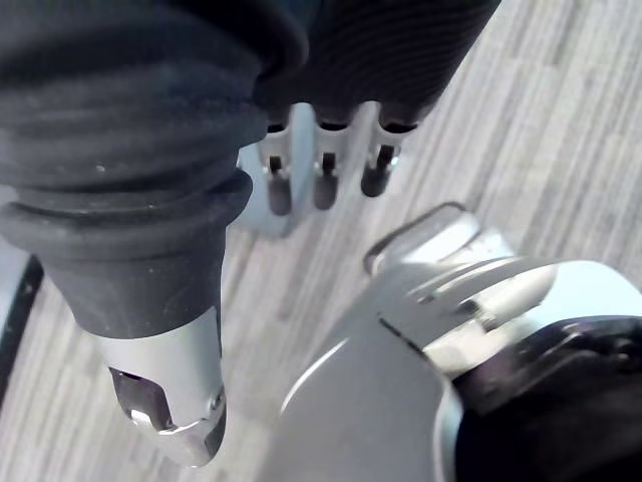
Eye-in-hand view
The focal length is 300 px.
distance from camera to the spot at column 150, row 405? I need it in cm. -> 6.8 centimetres or so.
distance from camera to the spot at column 362, row 248? I need it in cm. -> 55.7 centimetres or so.
distance from camera to the spot at column 452, row 292? I need it in cm. -> 19.3 centimetres or so.
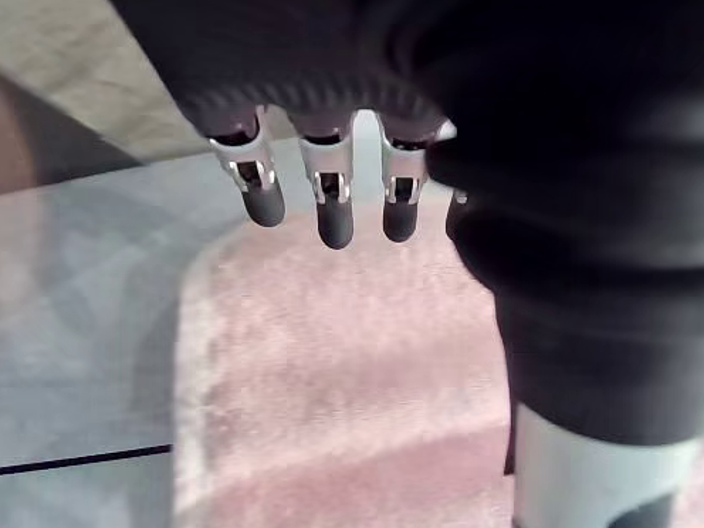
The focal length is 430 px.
distance from camera to the spot at column 152, row 34? I need it in cm. -> 7.9 centimetres or so.
distance from camera to the spot at column 73, row 321? I need it in cm. -> 35.4 centimetres or so.
distance from camera to the spot at column 236, row 9? I need it in cm. -> 7.0 centimetres or so.
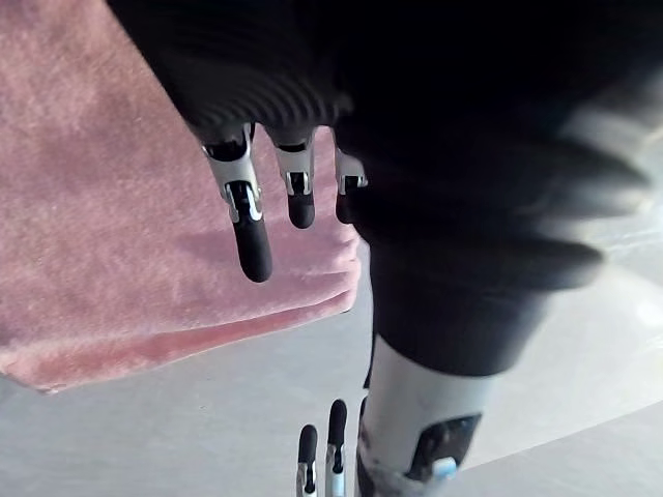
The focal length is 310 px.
distance from camera to the spot at column 415, row 250? I need it in cm. -> 6.3 centimetres or so.
distance from camera to the spot at column 141, row 393? I need it in cm. -> 41.3 centimetres or so.
distance from camera to the spot at column 515, row 106? I need it in cm. -> 4.7 centimetres or so.
